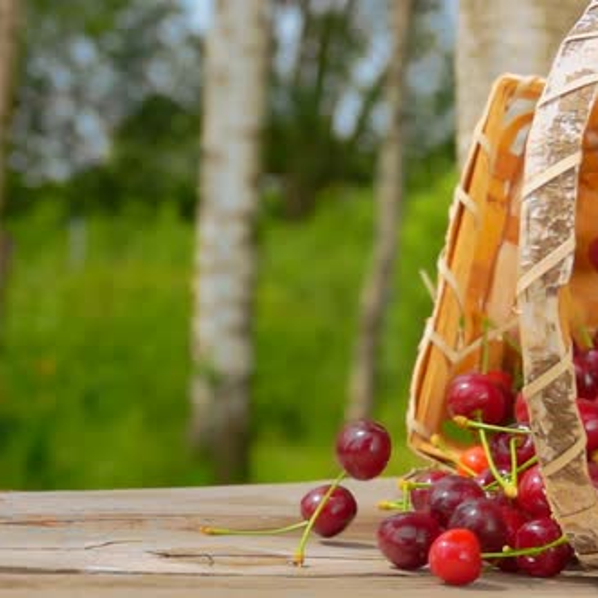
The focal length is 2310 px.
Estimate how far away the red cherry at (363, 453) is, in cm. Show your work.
Endpoints: (363, 420), (363, 480)
Real size ≈ 2.3 cm
Apparent size = 480 − 420 = 60 px
Depth = focal length × real size ÷ apparent size = 2310 × 2.3 ÷ 60 = 88.5 cm
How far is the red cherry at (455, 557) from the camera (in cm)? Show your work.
Endpoints: (455, 528), (455, 586)
Real size ≈ 2.0 cm
Apparent size = 586 − 528 = 58 px
Depth = focal length × real size ÷ apparent size = 2310 × 2.0 ÷ 58 = 79.7 cm
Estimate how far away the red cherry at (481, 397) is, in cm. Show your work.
Endpoints: (445, 397), (508, 397)
Real size ≈ 2.4 cm
Apparent size = 508 − 445 = 63 px
Depth = focal length × real size ÷ apparent size = 2310 × 2.4 ÷ 63 = 88.0 cm
